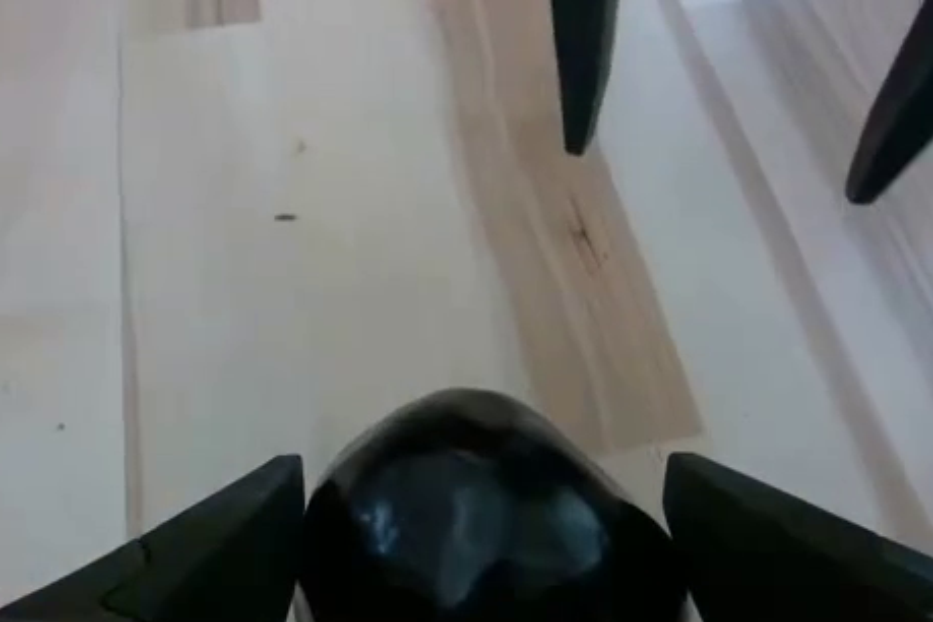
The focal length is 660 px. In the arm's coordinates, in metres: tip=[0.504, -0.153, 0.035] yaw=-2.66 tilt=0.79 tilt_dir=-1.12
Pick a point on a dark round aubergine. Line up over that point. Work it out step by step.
Dark round aubergine: pixel (478, 560)
Spot straight below the gripper: (483, 487)
Error right in the picture ≈ -0.003 m
Error up in the picture ≈ -0.014 m
Picture right, in the arm's axes = (cos(yaw), sin(yaw)) = (cos(-2.66), sin(-2.66)) = (-0.886, -0.463)
Picture up, in the arm's axes = (-sin(yaw), cos(yaw)) = (0.463, -0.886)
Move = error right × picture right + error up × picture up = -0.003 × (-0.886, -0.463) + (-0.014) × (0.463, -0.886) = (-0.004, 0.014) m
Target = tip + move = (0.504, -0.153) + (-0.004, 0.014) = (0.500, -0.139) m
Length of the move = √((-0.004)² + 0.014²) = 0.015 m
Lined up to begin with (within 0.02 m)? 0.015 < 0.02, so yes
